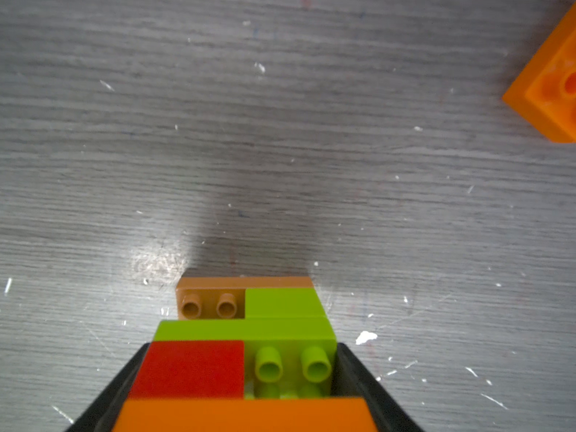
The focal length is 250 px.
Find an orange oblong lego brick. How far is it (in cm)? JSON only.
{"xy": [340, 414], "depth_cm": 6.1}
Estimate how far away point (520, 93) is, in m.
0.089
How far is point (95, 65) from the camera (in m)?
0.094
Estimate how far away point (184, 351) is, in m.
0.078
